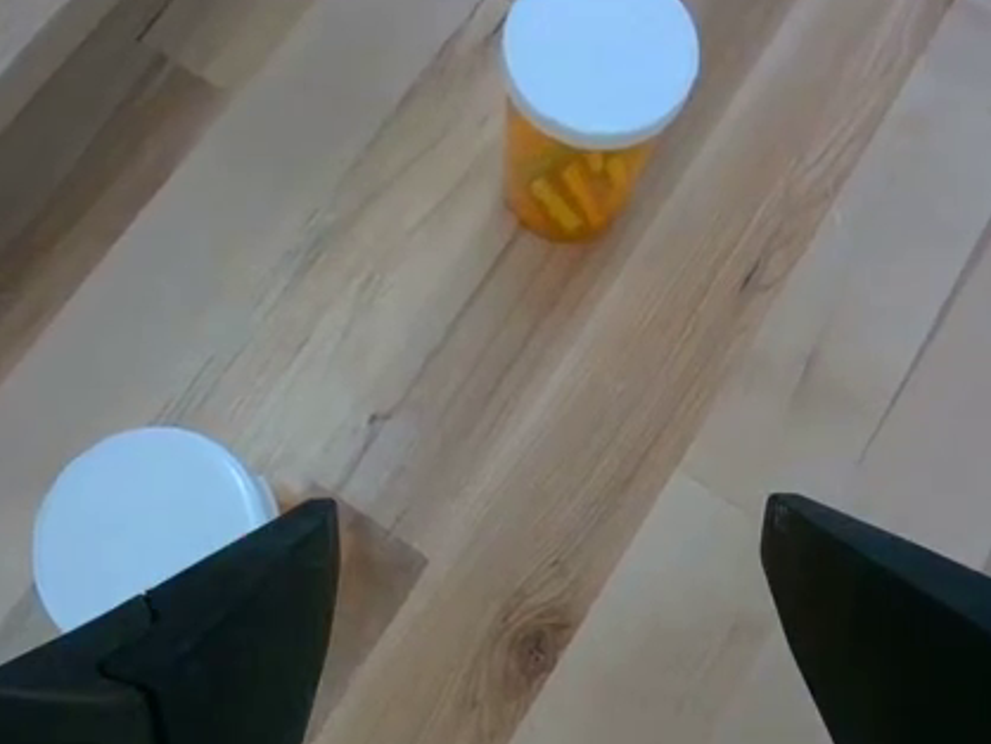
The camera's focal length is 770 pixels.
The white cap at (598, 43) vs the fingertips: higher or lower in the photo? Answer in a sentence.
In the photo, the white cap at (598, 43) appears higher than the fingertips.
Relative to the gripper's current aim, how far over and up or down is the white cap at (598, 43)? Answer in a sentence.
Slide 16mm to the right and 72mm up.
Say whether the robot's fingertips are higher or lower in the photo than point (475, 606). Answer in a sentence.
The robot's fingertips are higher in the photo.
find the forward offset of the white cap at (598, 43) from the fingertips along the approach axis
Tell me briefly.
Approx. 94mm.
